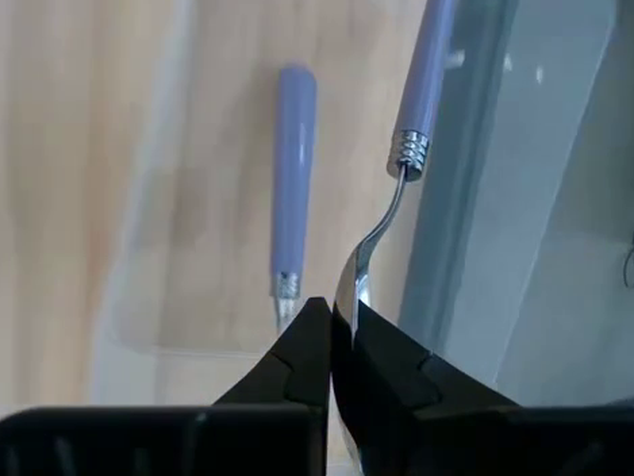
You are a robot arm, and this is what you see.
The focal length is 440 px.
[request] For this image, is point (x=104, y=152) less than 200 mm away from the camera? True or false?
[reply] true
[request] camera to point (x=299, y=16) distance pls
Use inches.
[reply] 7.2 in
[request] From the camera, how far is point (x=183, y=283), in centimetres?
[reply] 17.9 cm
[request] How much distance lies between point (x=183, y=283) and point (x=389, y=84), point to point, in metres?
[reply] 0.134 m
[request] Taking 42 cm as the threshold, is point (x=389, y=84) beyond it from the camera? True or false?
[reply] false
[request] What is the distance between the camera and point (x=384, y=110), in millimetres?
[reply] 215 mm
